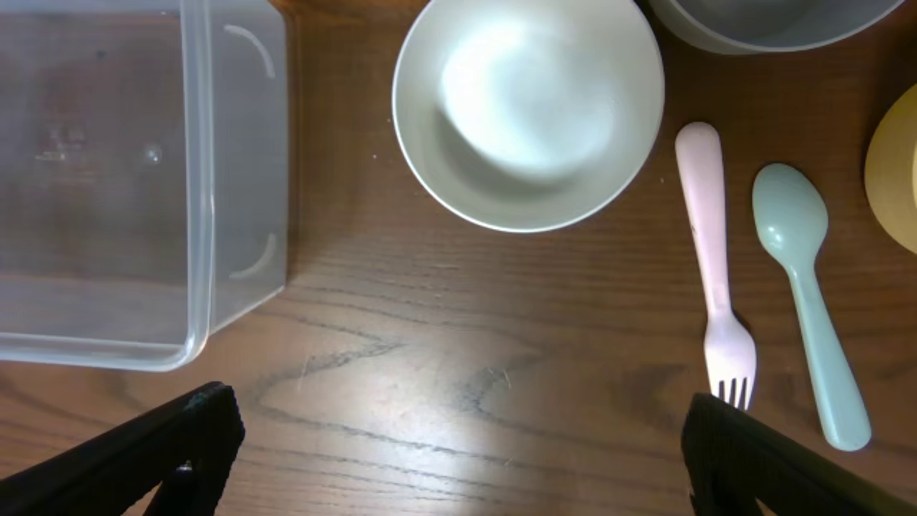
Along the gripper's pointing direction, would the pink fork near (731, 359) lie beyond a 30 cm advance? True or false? False.
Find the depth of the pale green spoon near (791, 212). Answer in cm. 23.4 cm.
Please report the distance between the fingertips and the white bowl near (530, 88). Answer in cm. 20.0 cm.
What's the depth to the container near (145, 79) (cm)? 27.0 cm.
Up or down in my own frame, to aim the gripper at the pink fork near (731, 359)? Down.
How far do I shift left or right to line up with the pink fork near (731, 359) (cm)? 14.9 cm right.
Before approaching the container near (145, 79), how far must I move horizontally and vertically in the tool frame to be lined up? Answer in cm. 18.3 cm left, 5.3 cm up.
